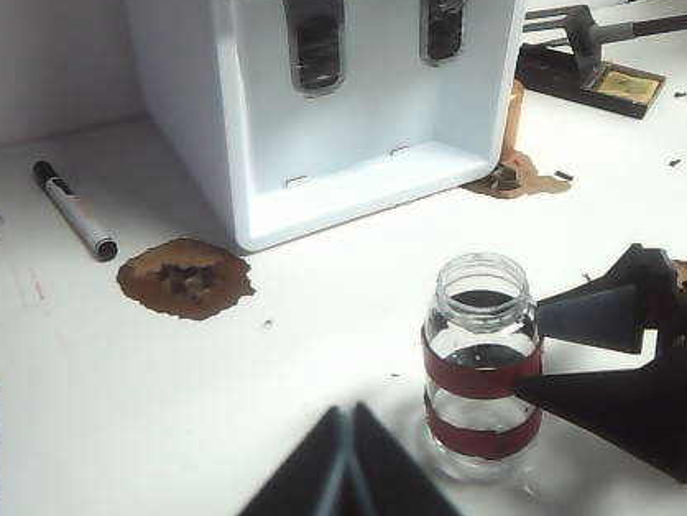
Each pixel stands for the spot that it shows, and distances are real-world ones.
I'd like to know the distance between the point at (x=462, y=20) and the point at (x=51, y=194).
378mm.
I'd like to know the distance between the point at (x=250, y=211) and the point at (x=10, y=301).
192mm.
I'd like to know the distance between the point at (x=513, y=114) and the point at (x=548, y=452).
334mm.
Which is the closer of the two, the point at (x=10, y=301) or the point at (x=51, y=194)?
The point at (x=10, y=301).
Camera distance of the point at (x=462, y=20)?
556mm.
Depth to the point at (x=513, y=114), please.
675mm.
